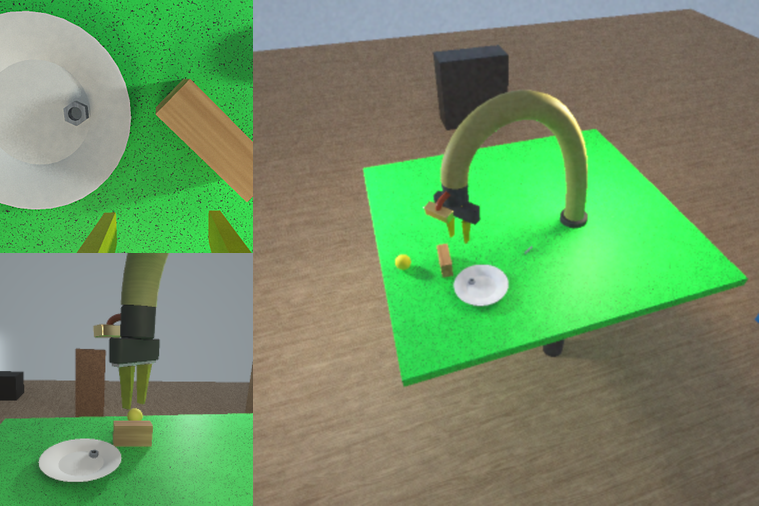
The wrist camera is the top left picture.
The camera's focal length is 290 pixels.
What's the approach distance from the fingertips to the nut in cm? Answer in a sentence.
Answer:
In the gripper's forward direction, the gap from the tips to the nut measures 9.0cm.
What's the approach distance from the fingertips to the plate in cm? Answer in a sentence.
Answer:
In the gripper's forward direction, the gap from the tips to the plate measures 9.6cm.
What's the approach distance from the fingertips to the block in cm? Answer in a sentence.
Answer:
In the gripper's forward direction, the gap from the tips to the block measures 5.4cm.
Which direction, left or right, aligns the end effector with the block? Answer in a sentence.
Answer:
Horizontally, the block is offset from the gripper to the right.
